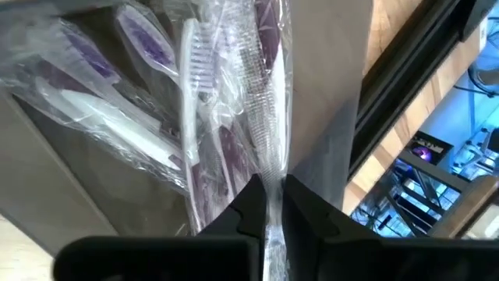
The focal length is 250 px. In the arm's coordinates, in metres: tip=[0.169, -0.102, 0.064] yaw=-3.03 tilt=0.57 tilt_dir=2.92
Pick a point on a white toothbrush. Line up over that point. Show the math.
White toothbrush: at (261, 109)
Going straight down, the gripper lands at: (242, 153)
Gap right in the image ≈ 0.004 m
Gap up in the image ≈ 0.027 m
Image right, in the arm's axes = (cos(yaw), sin(yaw)) = (cos(-3.03), sin(-3.03)) = (-0.994, -0.111)
Image up, in the arm's axes = (-sin(yaw), cos(yaw)) = (0.111, -0.994)
Move = gap right × image right + gap up × image up = 0.004 × (-0.994, -0.111) + 0.027 × (0.111, -0.994) = (-0.001, -0.027) m
Goal = tip + move = (0.169, -0.102) + (-0.001, -0.027) = (0.168, -0.129) m
Length of the move = √((-0.001)² + (-0.027)²) = 0.027 m
Lined up before the move (within 0.02 m)? 0.027 ≥ 0.02, so no
